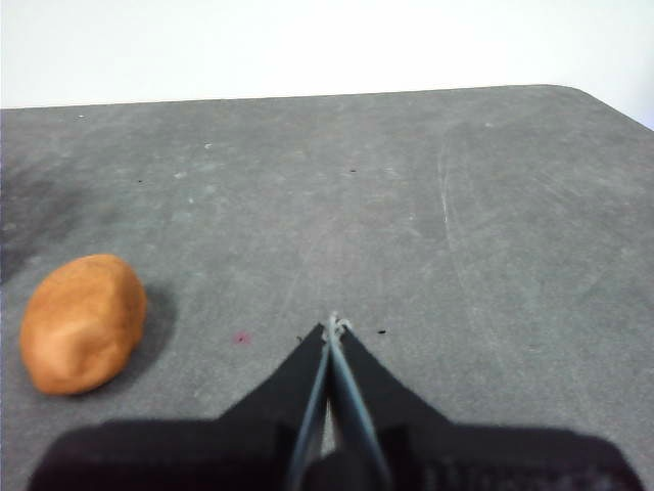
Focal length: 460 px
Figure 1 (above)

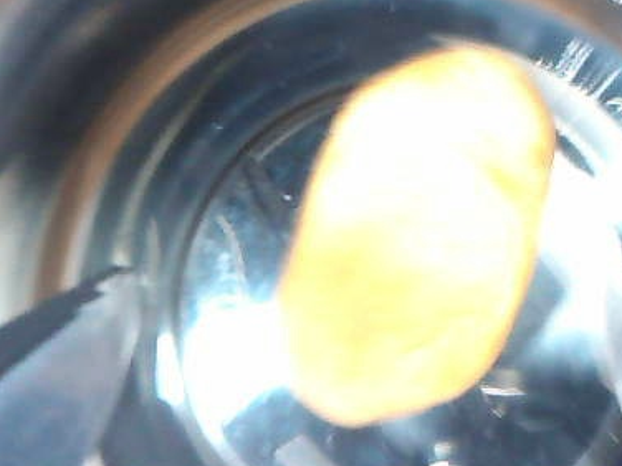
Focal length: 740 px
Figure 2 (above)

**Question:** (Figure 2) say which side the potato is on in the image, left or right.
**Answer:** Right.

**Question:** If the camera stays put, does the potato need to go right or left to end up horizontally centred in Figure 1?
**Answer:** Right.

